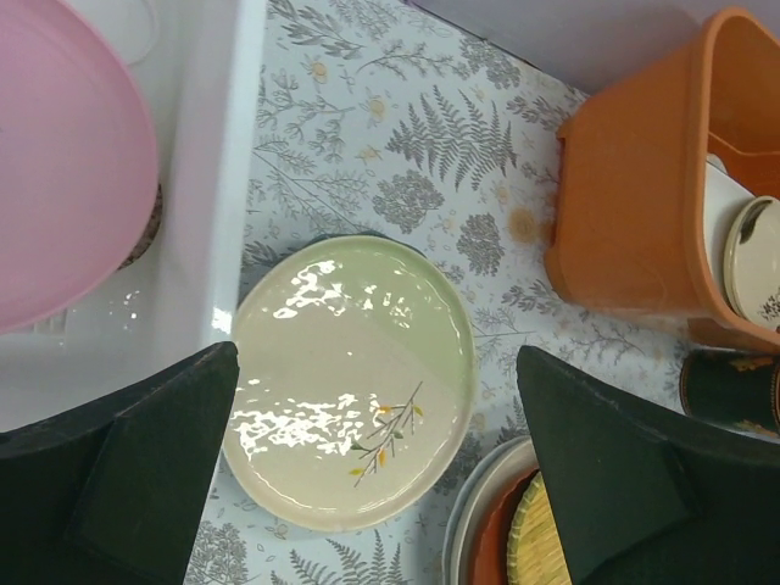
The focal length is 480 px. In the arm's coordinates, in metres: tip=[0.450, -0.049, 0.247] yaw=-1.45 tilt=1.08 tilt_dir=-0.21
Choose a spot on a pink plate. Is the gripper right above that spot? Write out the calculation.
Pink plate: at (61, 160)
Spot straight below the gripper: (219, 351)
Error right in the image ~ -0.099 m
Error up in the image ~ 0.101 m
Image right, in the arm's axes = (cos(yaw), sin(yaw)) = (cos(-1.45), sin(-1.45)) = (0.121, -0.993)
Image up, in the arm's axes = (-sin(yaw), cos(yaw)) = (0.993, 0.121)
Move = error right * image right + error up * image up = -0.099 * (0.121, -0.993) + 0.101 * (0.993, 0.121) = (0.088, 0.111) m
New position = tip + move = (0.450, -0.049) + (0.088, 0.111) = (0.538, 0.062) m
Length of the move = sqrt(0.088**2 + 0.111**2) = 0.142 m
Lined up (within 0.02 m)? 0.142 >= 0.02, so no
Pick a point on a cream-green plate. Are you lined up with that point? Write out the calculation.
Cream-green plate: at (355, 379)
Spot straight below the gripper: (219, 351)
Error right in the image ~ 0.087 m
Error up in the image ~ -0.020 m
Image right, in the arm's axes = (cos(yaw), sin(yaw)) = (cos(-1.45), sin(-1.45)) = (0.121, -0.993)
Image up, in the arm's axes = (-sin(yaw), cos(yaw)) = (0.993, 0.121)
Move = error right * image right + error up * image up = 0.087 * (0.121, -0.993) + (-0.020) * (0.993, 0.121) = (-0.009, -0.089) m
New position = tip + move = (0.450, -0.049) + (-0.009, -0.089) = (0.441, -0.138) m
Length of the move = sqrt((-0.009)**2 + (-0.089)**2) = 0.089 m
Lined up (within 0.02 m)? 0.089 >= 0.02, so no
